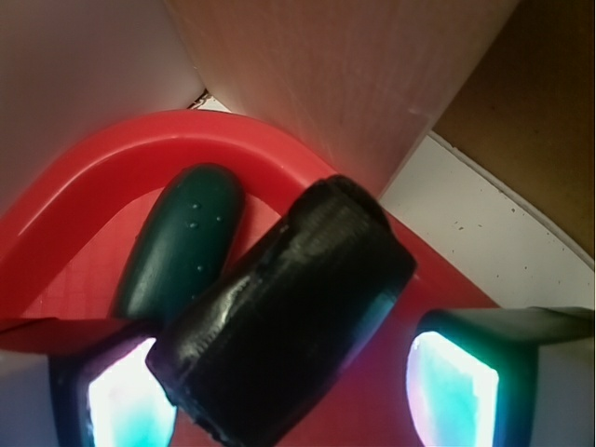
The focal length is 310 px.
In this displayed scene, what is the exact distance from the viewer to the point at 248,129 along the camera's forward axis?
3.47 inches

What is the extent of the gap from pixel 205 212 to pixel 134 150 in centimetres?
3.3

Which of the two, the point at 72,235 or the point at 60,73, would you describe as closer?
the point at 60,73

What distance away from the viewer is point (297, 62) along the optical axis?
0.060 metres

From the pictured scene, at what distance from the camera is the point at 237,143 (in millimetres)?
87

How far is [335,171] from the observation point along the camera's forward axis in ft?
0.276

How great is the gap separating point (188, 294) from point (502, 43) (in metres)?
0.096

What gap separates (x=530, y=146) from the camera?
0.082m

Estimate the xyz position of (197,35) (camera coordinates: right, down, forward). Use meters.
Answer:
(-0.023, -0.053, 0.081)

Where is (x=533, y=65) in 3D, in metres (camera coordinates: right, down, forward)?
(0.059, -0.038, 0.065)

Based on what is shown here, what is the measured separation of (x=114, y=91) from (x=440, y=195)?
110mm

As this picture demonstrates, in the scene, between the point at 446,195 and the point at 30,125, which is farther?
the point at 446,195

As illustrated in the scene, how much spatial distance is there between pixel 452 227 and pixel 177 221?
0.283 feet

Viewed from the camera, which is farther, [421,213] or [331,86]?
[421,213]

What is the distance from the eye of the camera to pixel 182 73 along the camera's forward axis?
102 millimetres

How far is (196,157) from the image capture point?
9.2cm

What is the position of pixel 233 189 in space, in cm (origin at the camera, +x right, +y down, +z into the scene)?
(-1.4, -1.1, 8.4)

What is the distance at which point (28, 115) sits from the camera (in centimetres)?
7.5

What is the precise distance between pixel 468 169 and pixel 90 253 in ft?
0.433

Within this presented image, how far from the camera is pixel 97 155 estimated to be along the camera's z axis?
8.9cm
